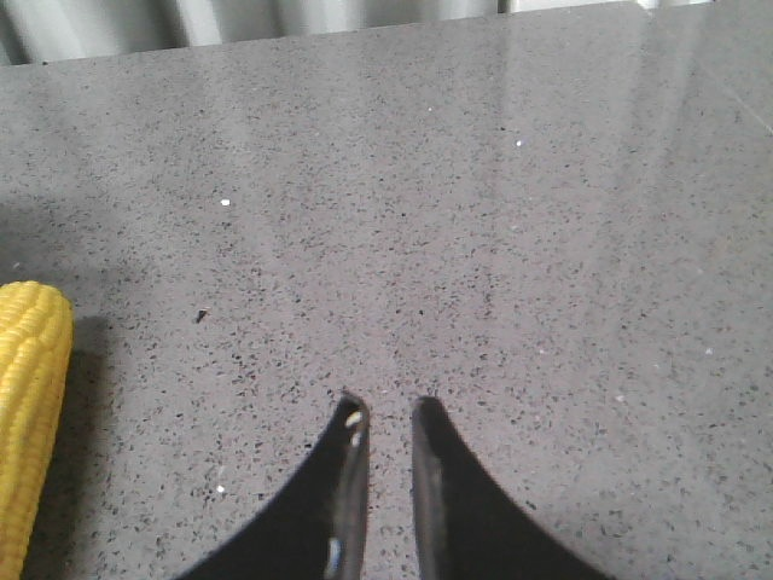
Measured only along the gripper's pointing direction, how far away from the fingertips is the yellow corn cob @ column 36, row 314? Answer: Around 13 centimeters forward.
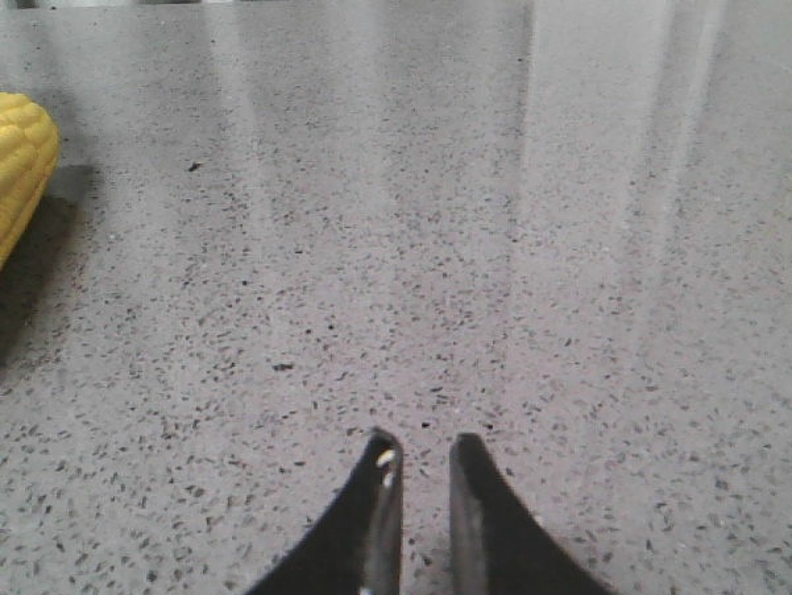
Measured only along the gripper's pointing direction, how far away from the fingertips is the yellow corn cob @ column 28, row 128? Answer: Around 17 centimeters forward.
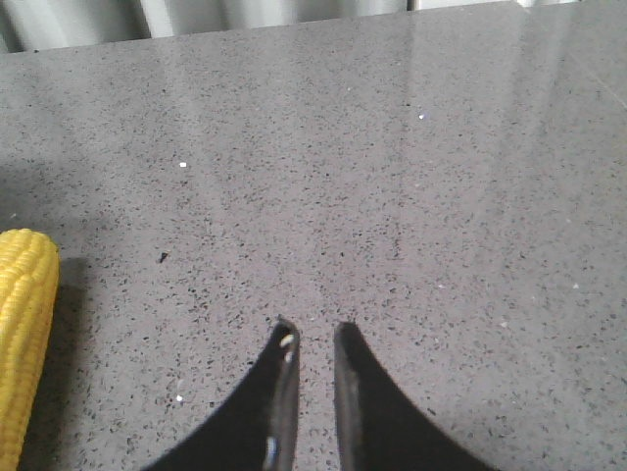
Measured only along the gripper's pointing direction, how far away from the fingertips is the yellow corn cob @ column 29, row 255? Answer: Around 13 centimeters forward.
